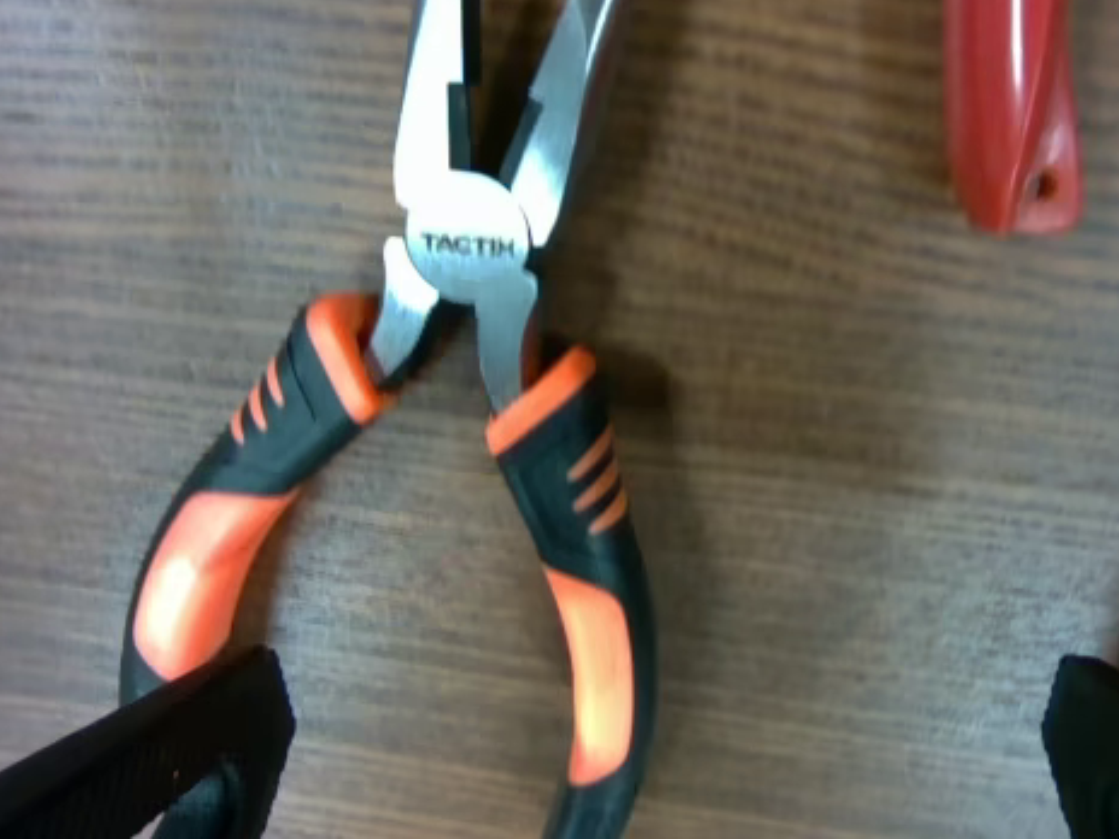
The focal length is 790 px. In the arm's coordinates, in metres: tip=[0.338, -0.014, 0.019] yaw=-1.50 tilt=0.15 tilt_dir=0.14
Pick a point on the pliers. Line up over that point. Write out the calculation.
Pliers: at (483, 220)
Spot straight below the gripper: (666, 594)
Gap right in the image ≈ -0.023 m
Gap up in the image ≈ 0.055 m
Image right, in the arm's axes = (cos(yaw), sin(yaw)) = (cos(-1.50), sin(-1.50)) = (0.071, -0.997)
Image up, in the arm's axes = (-sin(yaw), cos(yaw)) = (0.997, 0.071)
Move = gap right · image right + gap up · image up = -0.023 · (0.071, -0.997) + 0.055 · (0.997, 0.071) = (0.053, 0.027) m
Goal = tip + move = (0.338, -0.014) + (0.053, 0.027) = (0.391, 0.013) m
Length of the move = √(0.053² + 0.027²) = 0.059 m
Lined up before the move (within 0.02 m)? 0.059 ≥ 0.02, so no
